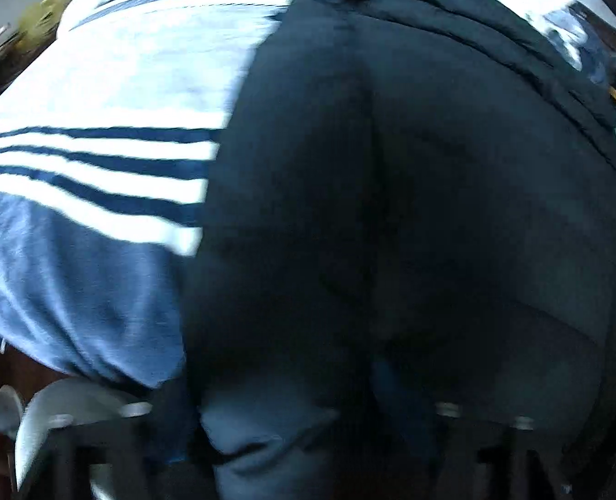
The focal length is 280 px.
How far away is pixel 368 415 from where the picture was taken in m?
0.088

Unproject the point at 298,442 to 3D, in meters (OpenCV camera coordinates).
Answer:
(-0.002, 0.063, 0.077)

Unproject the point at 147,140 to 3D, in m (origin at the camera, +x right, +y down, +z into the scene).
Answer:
(-0.099, -0.072, 0.147)

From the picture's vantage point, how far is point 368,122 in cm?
13.5

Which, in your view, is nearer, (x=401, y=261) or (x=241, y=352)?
(x=241, y=352)

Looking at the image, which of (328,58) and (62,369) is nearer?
(62,369)

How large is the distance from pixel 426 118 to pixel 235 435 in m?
0.180

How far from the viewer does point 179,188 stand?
13.4 cm

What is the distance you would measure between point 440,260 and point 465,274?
0.015 metres

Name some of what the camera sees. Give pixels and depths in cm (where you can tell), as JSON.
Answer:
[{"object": "bed cover", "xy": [105, 102], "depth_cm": 16.3}, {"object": "large black quilted puffer jacket", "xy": [404, 194], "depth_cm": 12.8}, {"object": "white stool", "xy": [59, 410]}]

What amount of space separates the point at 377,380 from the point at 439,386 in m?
0.039

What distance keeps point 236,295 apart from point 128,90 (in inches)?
8.06

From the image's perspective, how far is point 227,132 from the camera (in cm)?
13.2

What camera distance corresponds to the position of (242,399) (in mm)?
82

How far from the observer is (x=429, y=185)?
130 millimetres

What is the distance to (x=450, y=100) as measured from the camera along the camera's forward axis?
5.70 inches

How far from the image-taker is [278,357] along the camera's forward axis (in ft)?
0.284

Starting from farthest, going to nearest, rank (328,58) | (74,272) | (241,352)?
1. (328,58)
2. (74,272)
3. (241,352)
